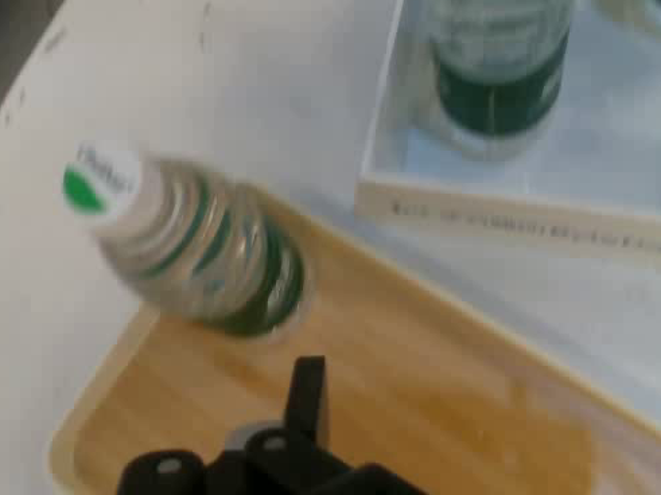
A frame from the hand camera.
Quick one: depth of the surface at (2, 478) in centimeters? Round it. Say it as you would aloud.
forty-six centimetres
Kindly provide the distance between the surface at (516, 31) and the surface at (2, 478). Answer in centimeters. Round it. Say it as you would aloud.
thirty-six centimetres
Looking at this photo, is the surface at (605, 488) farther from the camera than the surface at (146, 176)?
yes
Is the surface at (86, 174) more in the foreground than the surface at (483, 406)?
yes
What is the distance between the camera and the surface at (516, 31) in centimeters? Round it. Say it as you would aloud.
thirty-two centimetres
